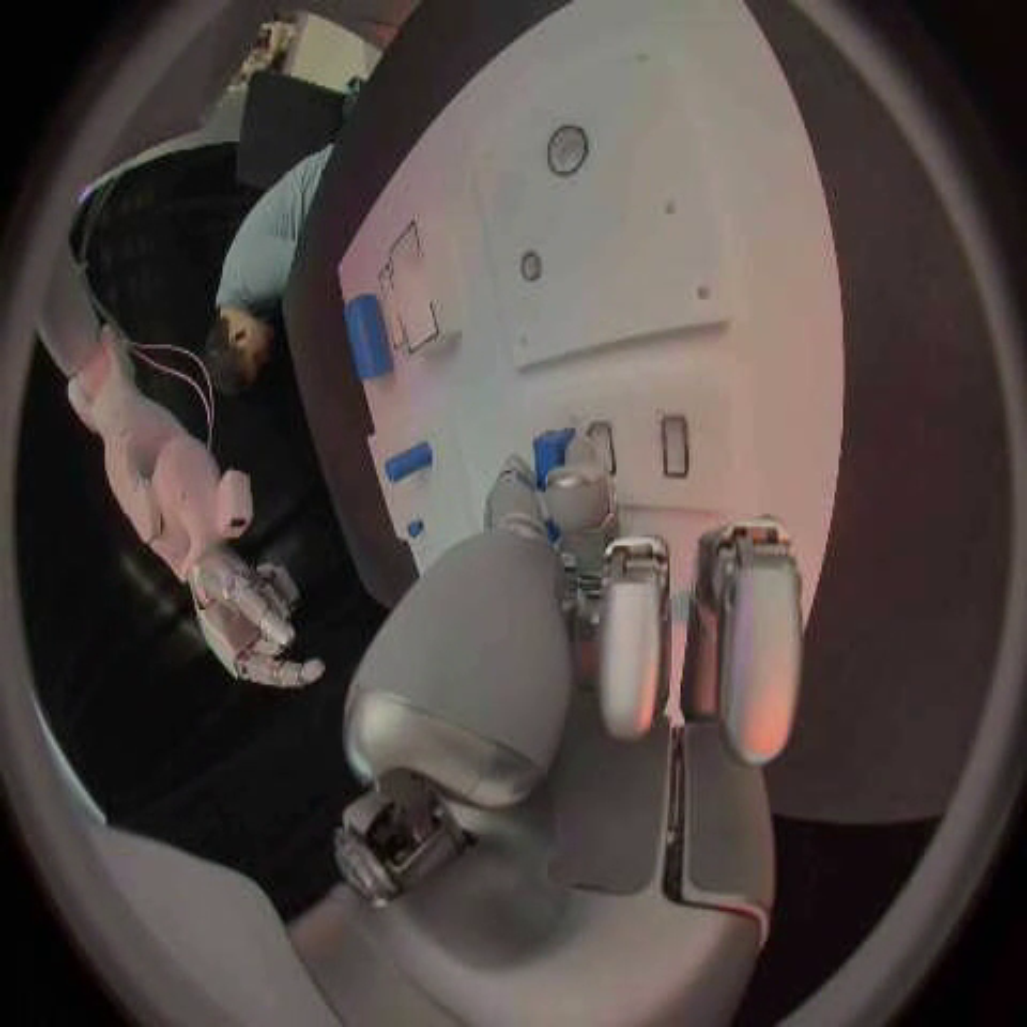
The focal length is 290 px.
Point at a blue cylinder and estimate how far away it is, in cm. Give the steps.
Location: (364, 326)
Endpoints: (357, 295), (377, 374)
Size in the image = sqrt((377 - 357)**2 + (374 - 295)**2) = 81 px
Actual size ~ 5.8 cm
Distance from the camera = focal length * actual size / size in the image = 290 * 5.8 / 81 = 20.8 cm
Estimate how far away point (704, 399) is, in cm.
10.8
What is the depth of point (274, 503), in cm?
67.1
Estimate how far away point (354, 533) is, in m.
0.429
